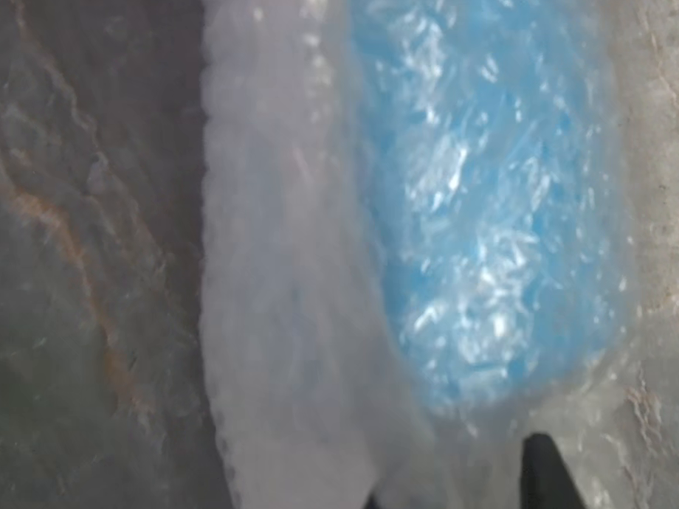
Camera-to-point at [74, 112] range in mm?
The camera is separated from the point at [74, 112] by 192 millimeters.
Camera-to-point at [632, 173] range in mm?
The camera is separated from the point at [632, 173] by 134 millimeters.
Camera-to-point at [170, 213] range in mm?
The camera is separated from the point at [170, 213] by 189 millimeters.
